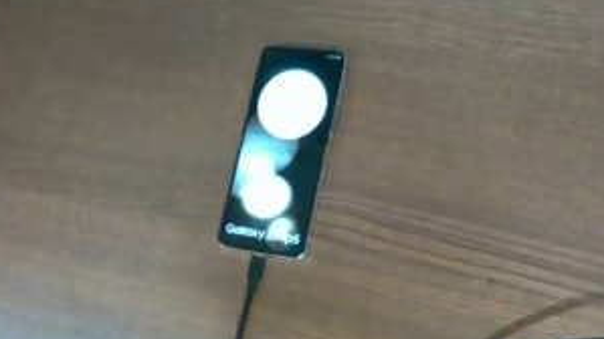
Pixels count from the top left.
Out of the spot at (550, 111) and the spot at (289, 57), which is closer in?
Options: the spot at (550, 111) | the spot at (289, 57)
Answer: the spot at (550, 111)
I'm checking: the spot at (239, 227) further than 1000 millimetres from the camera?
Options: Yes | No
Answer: No
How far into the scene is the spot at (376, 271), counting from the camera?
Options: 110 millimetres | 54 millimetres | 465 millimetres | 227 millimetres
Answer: 465 millimetres
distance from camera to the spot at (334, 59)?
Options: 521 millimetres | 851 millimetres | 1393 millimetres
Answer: 521 millimetres
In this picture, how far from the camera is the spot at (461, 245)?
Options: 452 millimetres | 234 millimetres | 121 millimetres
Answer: 452 millimetres
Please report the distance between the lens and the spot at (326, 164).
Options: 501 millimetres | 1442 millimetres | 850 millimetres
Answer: 501 millimetres
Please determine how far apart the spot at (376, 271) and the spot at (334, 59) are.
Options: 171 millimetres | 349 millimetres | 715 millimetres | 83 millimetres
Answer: 171 millimetres
